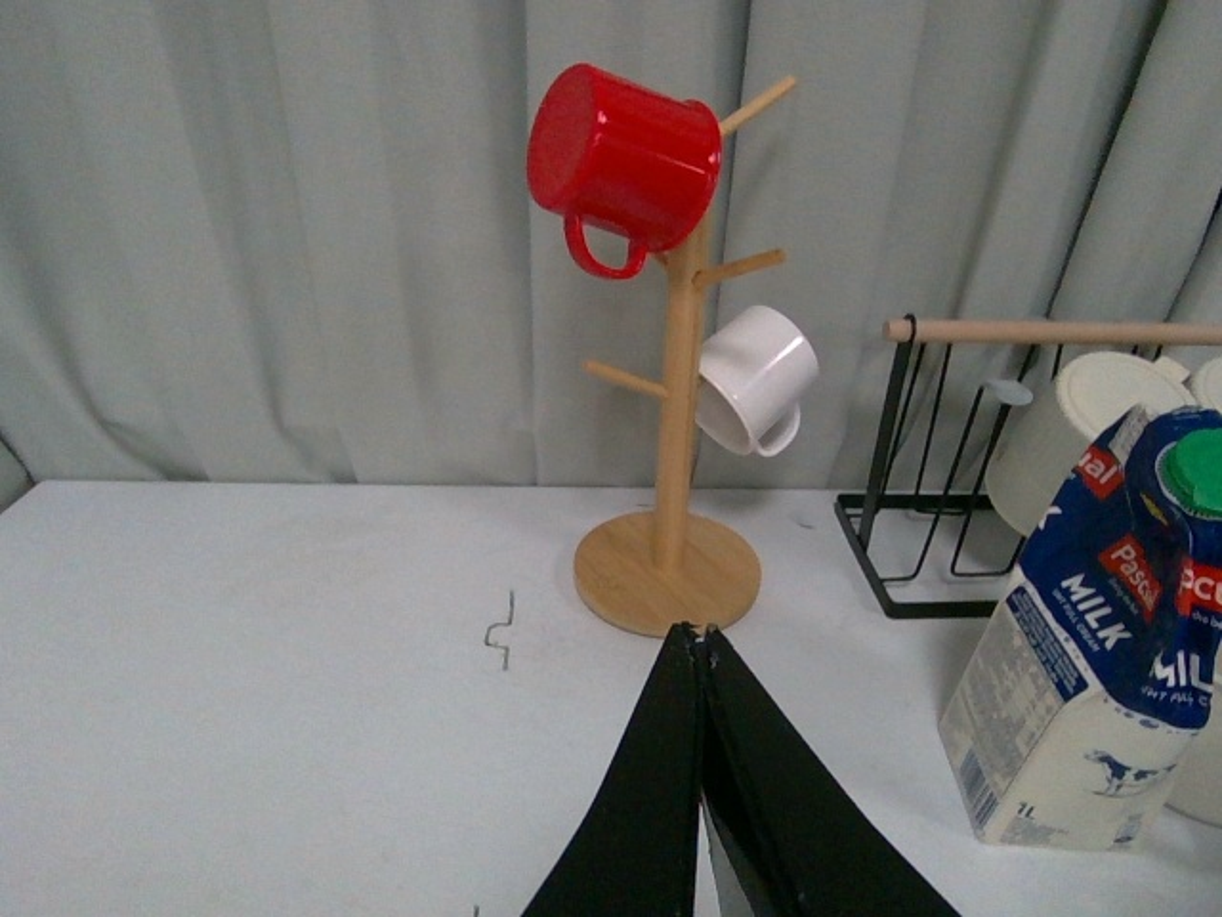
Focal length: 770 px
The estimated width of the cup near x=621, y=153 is 9.2 cm.
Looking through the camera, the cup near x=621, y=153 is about 34.0 cm away.
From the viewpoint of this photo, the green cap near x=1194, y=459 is 27.1 cm away.
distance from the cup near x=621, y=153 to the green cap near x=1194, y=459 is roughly 25.7 cm
